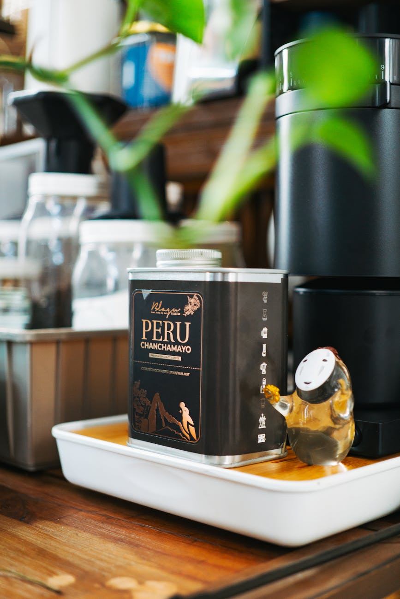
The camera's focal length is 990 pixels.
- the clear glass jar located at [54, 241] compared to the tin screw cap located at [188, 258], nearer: tin screw cap
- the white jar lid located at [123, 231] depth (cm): 84
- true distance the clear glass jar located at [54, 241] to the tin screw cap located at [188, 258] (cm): 29
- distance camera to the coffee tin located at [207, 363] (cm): 62
